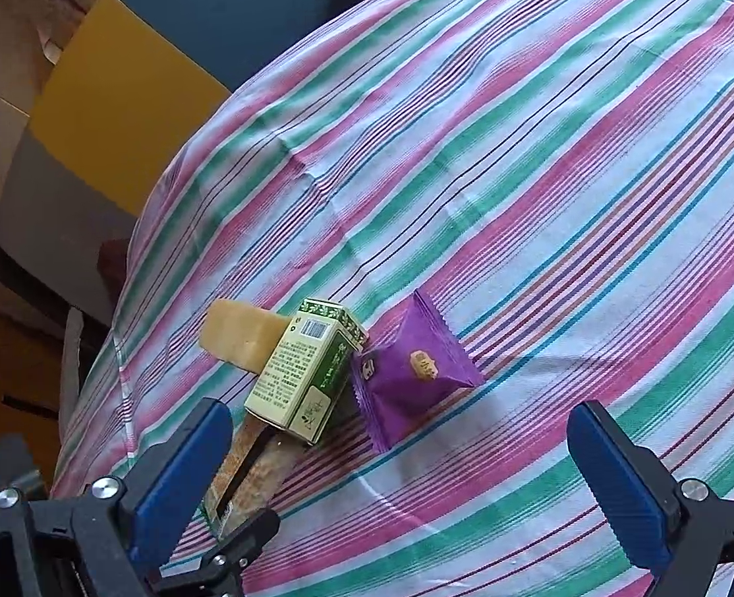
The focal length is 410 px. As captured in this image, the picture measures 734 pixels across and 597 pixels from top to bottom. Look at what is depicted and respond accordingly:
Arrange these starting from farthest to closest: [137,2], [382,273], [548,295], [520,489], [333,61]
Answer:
1. [137,2]
2. [333,61]
3. [382,273]
4. [548,295]
5. [520,489]

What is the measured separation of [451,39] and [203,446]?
1.074ft

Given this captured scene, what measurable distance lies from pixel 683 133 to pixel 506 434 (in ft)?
0.577

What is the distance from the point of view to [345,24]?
1.108 feet

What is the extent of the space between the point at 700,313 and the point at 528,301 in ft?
0.268

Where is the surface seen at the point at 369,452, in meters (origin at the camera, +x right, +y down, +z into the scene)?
(0.001, 0.081, 0.204)

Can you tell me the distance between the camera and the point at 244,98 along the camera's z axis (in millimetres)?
357

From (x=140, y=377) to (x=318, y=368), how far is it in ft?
1.036

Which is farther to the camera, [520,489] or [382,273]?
[382,273]

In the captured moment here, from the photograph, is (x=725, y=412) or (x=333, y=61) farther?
(x=333, y=61)

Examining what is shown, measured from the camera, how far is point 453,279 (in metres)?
0.209

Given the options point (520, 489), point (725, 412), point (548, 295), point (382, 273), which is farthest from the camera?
point (382, 273)

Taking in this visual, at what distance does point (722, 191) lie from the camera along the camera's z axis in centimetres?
12.8

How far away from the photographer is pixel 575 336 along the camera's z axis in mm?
159

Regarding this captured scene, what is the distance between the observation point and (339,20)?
34.8 centimetres

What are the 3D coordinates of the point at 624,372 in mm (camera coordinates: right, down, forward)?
(104, 31, 139)

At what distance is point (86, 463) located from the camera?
480mm

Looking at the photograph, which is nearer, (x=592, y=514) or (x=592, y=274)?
(x=592, y=514)

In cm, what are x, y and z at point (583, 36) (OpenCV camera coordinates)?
(14.3, -17.6, 20.1)

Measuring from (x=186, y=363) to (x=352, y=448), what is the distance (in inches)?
8.30

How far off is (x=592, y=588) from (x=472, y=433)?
3.62 inches

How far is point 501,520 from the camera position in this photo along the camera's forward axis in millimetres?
149

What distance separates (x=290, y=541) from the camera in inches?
8.35
